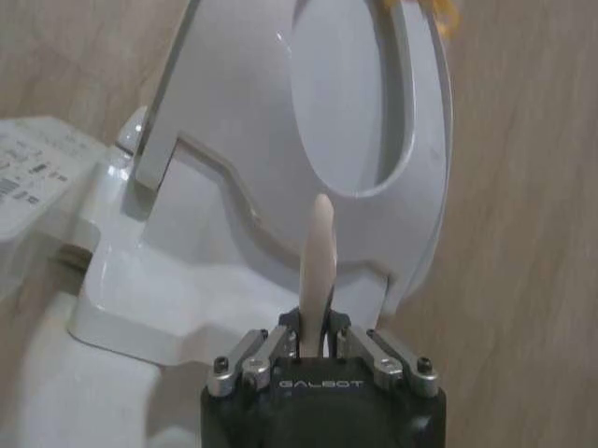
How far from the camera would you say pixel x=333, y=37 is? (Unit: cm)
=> 44
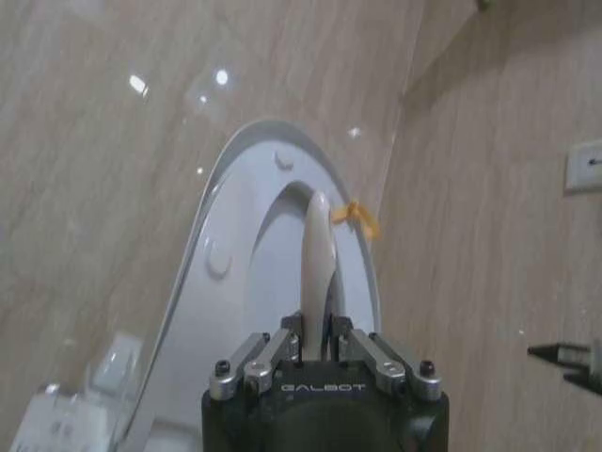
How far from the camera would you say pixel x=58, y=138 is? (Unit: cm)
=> 58
